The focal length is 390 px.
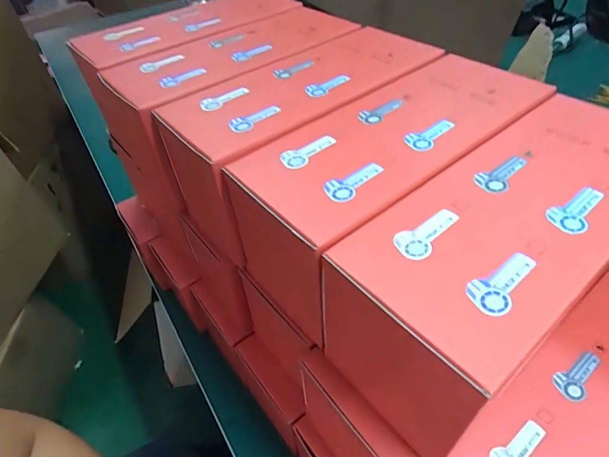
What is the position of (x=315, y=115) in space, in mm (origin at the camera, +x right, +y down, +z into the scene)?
(6, -64, 218)

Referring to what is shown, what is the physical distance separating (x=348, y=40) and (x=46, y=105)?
1.277m

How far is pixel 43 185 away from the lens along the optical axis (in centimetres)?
120.2

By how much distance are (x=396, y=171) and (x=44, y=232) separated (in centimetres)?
96.8

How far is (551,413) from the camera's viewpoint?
18.4 cm

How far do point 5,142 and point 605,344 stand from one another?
1.078 m

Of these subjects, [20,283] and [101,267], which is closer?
[20,283]

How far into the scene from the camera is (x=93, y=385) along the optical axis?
1.158 meters

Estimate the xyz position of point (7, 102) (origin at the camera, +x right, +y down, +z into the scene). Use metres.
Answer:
(-0.858, -0.365, 1.117)

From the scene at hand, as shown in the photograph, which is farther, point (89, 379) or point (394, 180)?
point (89, 379)

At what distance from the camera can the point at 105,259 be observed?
1.267 metres

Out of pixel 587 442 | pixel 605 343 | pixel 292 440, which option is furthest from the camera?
pixel 292 440

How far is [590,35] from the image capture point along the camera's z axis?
0.784 meters

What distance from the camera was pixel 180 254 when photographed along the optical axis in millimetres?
365

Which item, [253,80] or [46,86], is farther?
[46,86]

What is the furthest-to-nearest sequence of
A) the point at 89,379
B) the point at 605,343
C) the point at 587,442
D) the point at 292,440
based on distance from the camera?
the point at 89,379 → the point at 292,440 → the point at 605,343 → the point at 587,442

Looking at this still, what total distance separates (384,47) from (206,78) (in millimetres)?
123

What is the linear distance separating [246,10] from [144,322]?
1.105 metres

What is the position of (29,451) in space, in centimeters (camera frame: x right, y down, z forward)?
(-20.7, 16.8, 29.1)

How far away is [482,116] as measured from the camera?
0.206 m

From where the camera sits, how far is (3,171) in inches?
31.65

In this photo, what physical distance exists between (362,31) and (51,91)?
126.2 centimetres

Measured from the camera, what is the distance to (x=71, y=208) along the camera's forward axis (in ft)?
4.300
